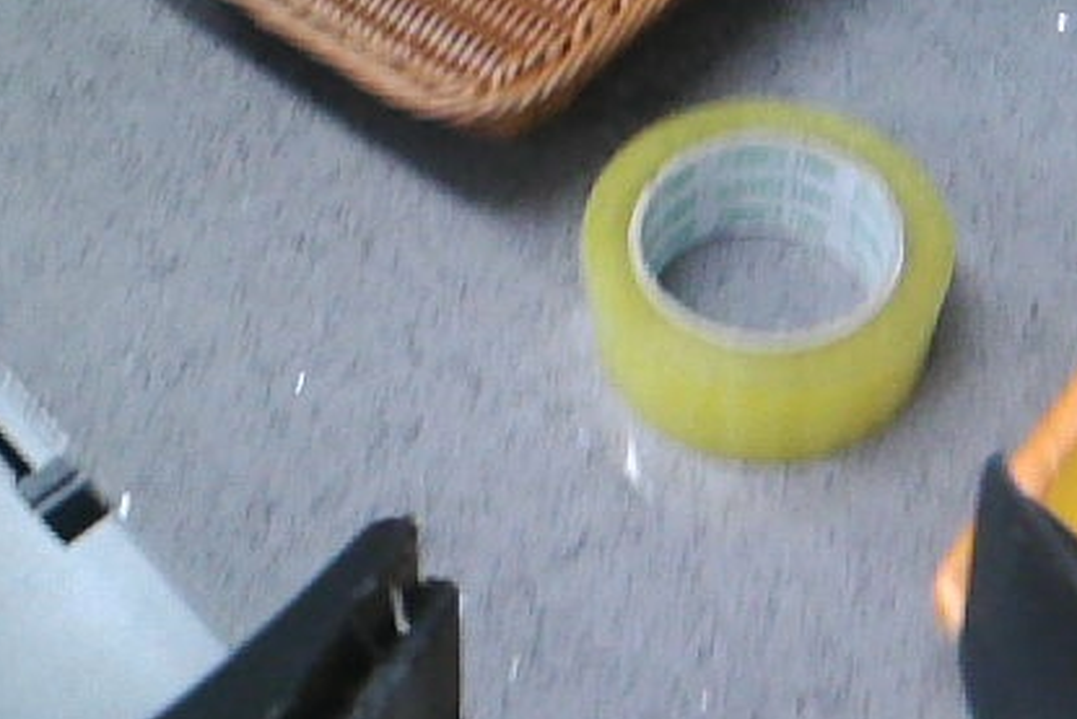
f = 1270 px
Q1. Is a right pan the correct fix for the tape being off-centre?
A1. Yes

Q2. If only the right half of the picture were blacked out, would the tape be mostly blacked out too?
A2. Yes

